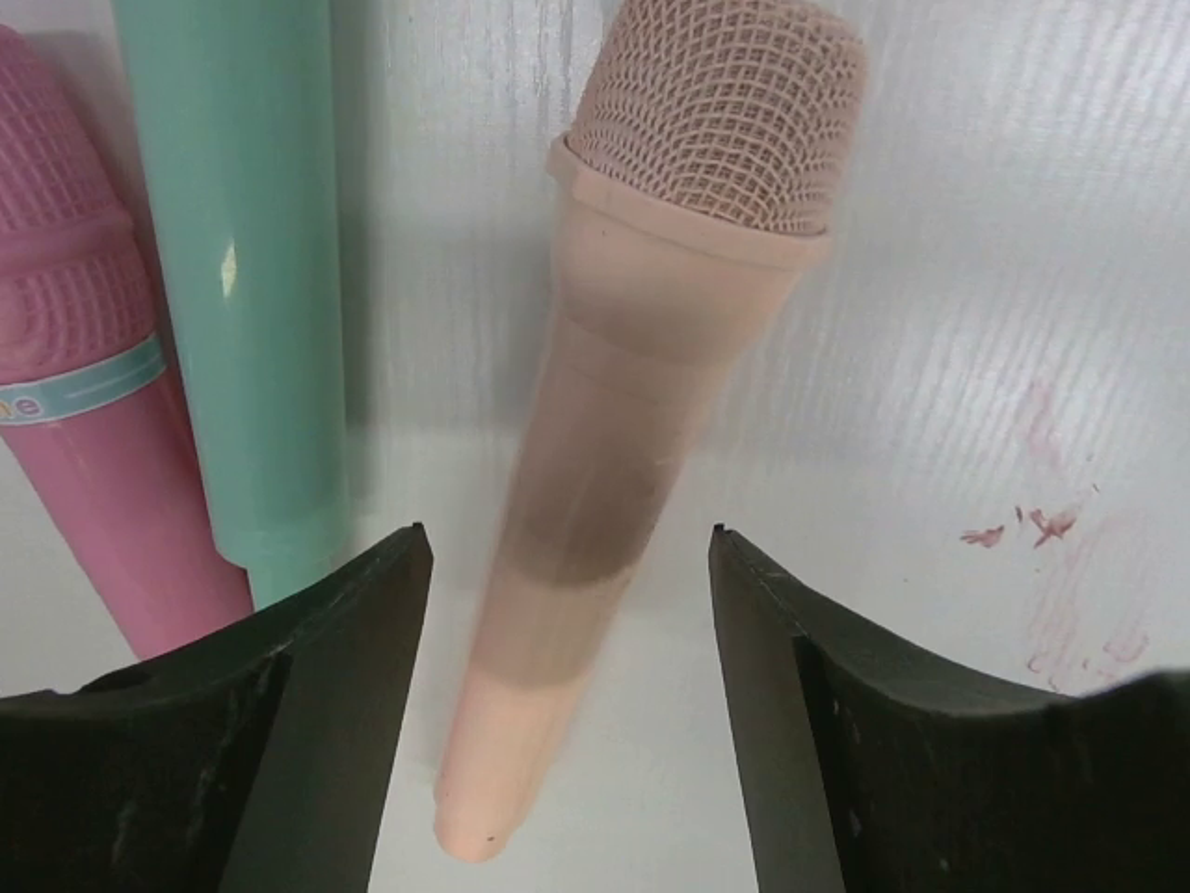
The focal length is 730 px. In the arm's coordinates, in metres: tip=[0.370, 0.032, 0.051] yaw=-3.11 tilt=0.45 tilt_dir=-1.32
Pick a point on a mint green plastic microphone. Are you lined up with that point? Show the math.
Mint green plastic microphone: at (229, 75)
Going straight down, the gripper lands at: (568, 547)
Offset right in the picture ≈ -0.054 m
Offset up in the picture ≈ 0.087 m
Picture right, in the arm's axes = (cos(yaw), sin(yaw)) = (cos(-3.11), sin(-3.11)) = (-1.000, -0.032)
Picture up, in the arm's axes = (-sin(yaw), cos(yaw)) = (0.032, -1.000)
Move = offset right · picture right + offset up · picture up = -0.054 · (-1.000, -0.032) + 0.087 · (0.032, -1.000) = (0.057, -0.085) m
Target = tip + move = (0.370, 0.032) + (0.057, -0.085) = (0.427, -0.053) m
Length of the move = √(0.057² + (-0.085)²) = 0.102 m
Lined up (within 0.02 m)? 0.102 ≥ 0.02, so no
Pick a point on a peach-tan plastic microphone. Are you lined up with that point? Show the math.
Peach-tan plastic microphone: at (662, 317)
Going straight down, the gripper lands at: (568, 547)
Offset right in the picture ≈ 0.019 m
Offset up in the picture ≈ 0.051 m
Picture right, in the arm's axes = (cos(yaw), sin(yaw)) = (cos(-3.11), sin(-3.11)) = (-1.000, -0.032)
Picture up, in the arm's axes = (-sin(yaw), cos(yaw)) = (0.032, -1.000)
Move = offset right · picture right + offset up · picture up = 0.019 · (-1.000, -0.032) + 0.051 · (0.032, -1.000) = (-0.017, -0.052) m
Target = tip + move = (0.370, 0.032) + (-0.017, -0.052) = (0.353, -0.020) m
Length of the move = √((-0.017)² + (-0.052)²) = 0.055 m
Lined up (within 0.02 m)? 0.055 ≥ 0.02, so no
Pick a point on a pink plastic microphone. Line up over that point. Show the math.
Pink plastic microphone: at (93, 417)
Going straight down, the gripper lands at: (568, 547)
Offset right in the picture ≈ -0.099 m
Offset up in the picture ≈ 0.024 m
Picture right, in the arm's axes = (cos(yaw), sin(yaw)) = (cos(-3.11), sin(-3.11)) = (-1.000, -0.032)
Picture up, in the arm's axes = (-sin(yaw), cos(yaw)) = (0.032, -1.000)
Move = offset right · picture right + offset up · picture up = -0.099 · (-1.000, -0.032) + 0.024 · (0.032, -1.000) = (0.100, -0.021) m
Target = tip + move = (0.370, 0.032) + (0.100, -0.021) = (0.470, 0.011) m
Length of the move = √(0.100² + (-0.021)²) = 0.102 m
Lined up already (within 0.02 m)? 0.102 ≥ 0.02, so no
